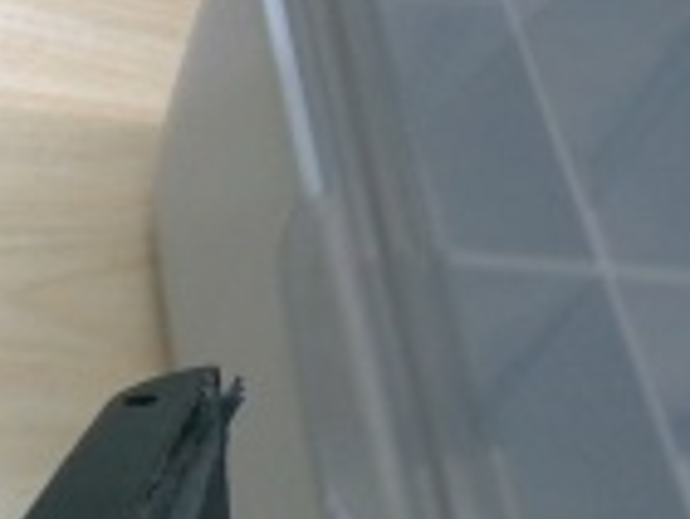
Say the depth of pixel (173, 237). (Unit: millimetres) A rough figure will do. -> 195 mm
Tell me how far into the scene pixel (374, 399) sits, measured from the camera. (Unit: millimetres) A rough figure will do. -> 105 mm
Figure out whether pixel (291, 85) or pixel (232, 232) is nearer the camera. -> pixel (291, 85)
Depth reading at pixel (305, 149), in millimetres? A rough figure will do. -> 116 mm
